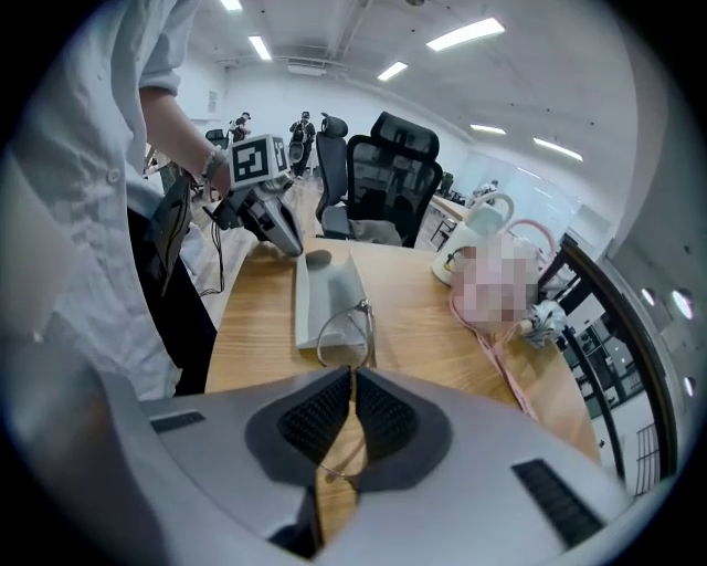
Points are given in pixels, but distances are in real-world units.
A straight line from point (339, 200) to point (331, 271) would be 125.1 cm long.
A straight line from point (236, 244) to point (358, 331) would be 174.7 cm long.
A straight line from point (253, 185) to point (303, 292) would be 16.6 cm long.
Between point (358, 331) and point (331, 271), the more distant from the lens is point (331, 271).
Ranking point (253, 185) and point (236, 244) by depth, the farther comes out as point (236, 244).
Looking through the camera, point (339, 200) is about 132.9 cm away.
